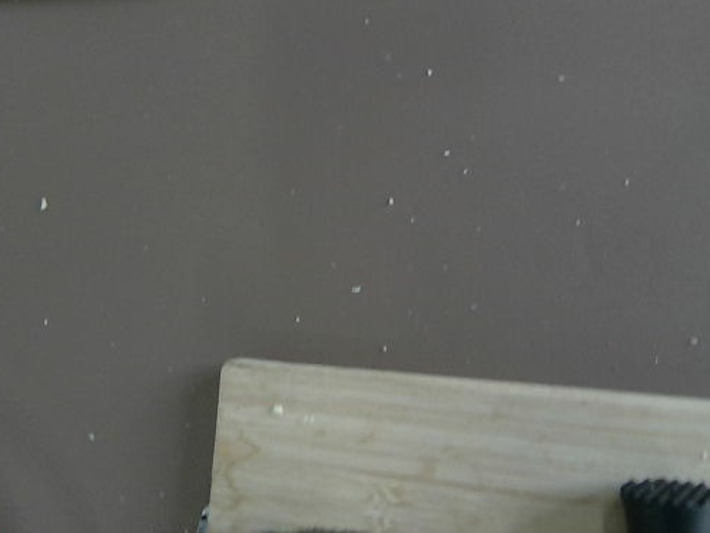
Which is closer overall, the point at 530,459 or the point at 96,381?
the point at 530,459

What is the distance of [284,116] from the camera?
0.299 meters

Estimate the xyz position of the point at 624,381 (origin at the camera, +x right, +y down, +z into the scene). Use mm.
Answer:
(103, 44, 250)

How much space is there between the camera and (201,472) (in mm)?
291

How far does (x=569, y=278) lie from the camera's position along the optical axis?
0.259m

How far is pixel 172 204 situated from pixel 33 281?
0.081 m

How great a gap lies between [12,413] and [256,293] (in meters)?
0.135

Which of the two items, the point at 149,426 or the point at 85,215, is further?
the point at 85,215

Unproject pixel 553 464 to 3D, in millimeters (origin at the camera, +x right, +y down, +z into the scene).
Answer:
(72, 73, 240)

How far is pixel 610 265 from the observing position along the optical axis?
0.840 feet

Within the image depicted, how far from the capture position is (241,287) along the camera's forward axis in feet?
0.969

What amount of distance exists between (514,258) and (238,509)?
150mm

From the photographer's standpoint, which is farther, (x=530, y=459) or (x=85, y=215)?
(x=85, y=215)

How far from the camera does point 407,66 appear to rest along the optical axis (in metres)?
0.286

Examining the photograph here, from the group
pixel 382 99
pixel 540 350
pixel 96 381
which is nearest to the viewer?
pixel 540 350

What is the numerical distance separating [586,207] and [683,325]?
58 mm

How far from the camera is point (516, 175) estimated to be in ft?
0.884

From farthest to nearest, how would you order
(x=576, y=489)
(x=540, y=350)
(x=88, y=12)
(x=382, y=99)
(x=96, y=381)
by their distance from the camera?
(x=88, y=12) → (x=96, y=381) → (x=382, y=99) → (x=540, y=350) → (x=576, y=489)

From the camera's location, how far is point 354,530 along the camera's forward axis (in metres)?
0.255

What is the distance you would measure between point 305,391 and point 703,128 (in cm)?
18.7

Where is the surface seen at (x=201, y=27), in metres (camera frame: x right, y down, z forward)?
(-0.072, -0.112, 0.315)

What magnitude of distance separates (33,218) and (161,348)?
0.095m

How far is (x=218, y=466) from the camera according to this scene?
271 mm
